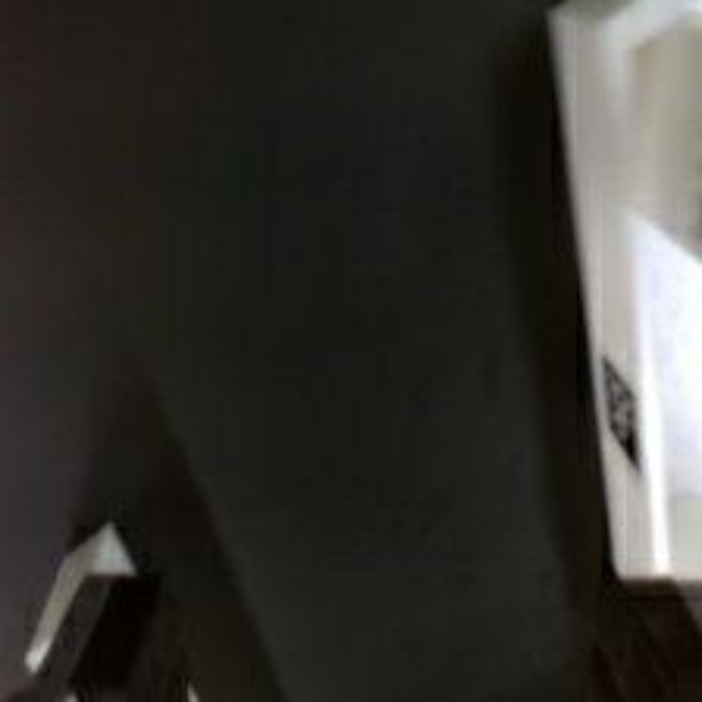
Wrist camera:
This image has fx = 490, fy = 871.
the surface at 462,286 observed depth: 17.9 cm
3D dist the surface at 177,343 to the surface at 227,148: 4.4 cm
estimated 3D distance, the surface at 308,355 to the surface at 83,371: 7.8 cm
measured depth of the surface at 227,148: 16.1 cm
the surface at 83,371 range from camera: 17.4 cm
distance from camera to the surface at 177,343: 17.5 cm
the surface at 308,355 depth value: 18.1 cm
